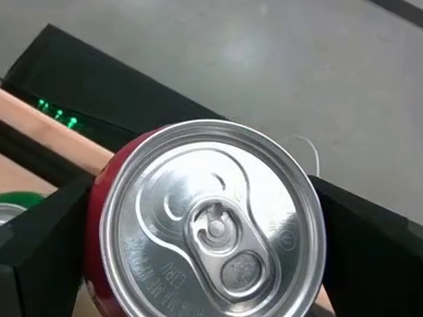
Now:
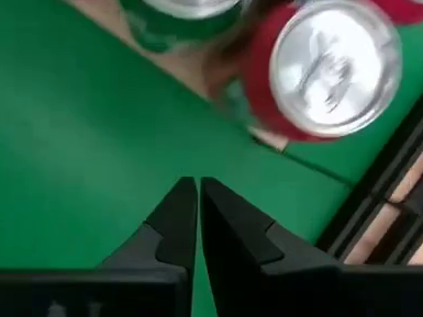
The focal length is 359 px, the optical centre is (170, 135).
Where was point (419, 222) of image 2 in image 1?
out of view
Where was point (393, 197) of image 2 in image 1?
out of view
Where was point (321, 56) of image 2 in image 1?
out of view
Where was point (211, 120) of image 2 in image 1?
out of view
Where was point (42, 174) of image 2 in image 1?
out of view
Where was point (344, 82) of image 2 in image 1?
out of view
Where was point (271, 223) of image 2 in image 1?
on the gripper
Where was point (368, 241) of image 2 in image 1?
out of view
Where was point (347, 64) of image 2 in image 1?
out of view
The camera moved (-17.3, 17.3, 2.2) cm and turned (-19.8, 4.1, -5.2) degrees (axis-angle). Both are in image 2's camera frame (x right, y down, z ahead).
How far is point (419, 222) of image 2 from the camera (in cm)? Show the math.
Match in image 1: out of view, so can't triangulate
Depth ~ 32.3 cm
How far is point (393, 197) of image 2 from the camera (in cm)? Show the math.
Match in image 1: out of view, so can't triangulate
Depth ~ 32.4 cm
